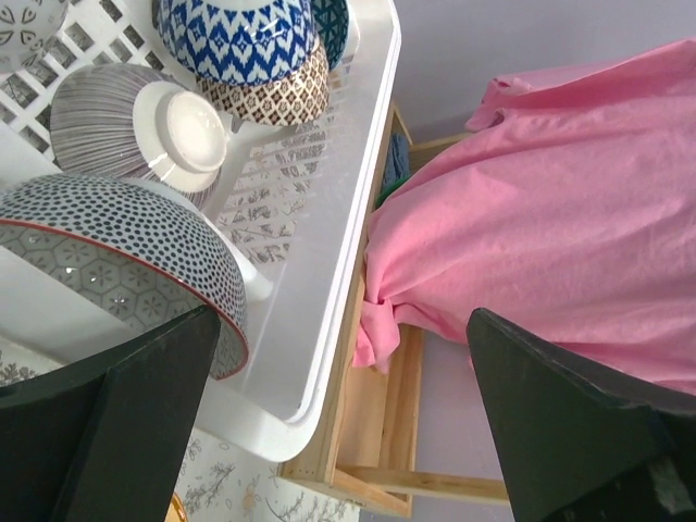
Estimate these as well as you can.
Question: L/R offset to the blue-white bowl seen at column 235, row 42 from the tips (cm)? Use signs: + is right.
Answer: -7.2

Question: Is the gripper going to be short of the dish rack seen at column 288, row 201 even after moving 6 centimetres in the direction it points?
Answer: yes

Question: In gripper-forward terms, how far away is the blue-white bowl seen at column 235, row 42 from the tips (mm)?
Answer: 211

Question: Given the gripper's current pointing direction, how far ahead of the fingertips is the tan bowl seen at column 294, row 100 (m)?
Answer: 0.230

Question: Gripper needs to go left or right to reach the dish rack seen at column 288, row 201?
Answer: left

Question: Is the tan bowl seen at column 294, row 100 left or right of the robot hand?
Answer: left

